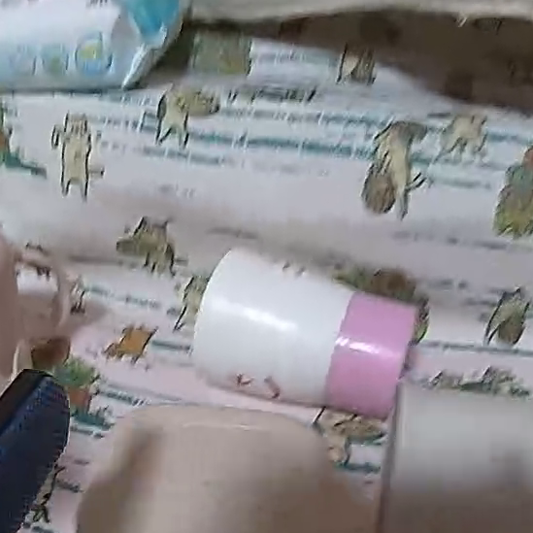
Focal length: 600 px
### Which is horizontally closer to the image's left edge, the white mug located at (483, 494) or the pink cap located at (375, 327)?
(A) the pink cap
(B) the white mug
(A) the pink cap

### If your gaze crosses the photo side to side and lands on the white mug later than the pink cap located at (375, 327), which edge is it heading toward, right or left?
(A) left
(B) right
(B) right

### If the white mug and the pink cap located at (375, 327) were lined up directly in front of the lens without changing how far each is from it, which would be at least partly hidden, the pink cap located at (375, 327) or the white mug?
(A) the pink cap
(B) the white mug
(A) the pink cap

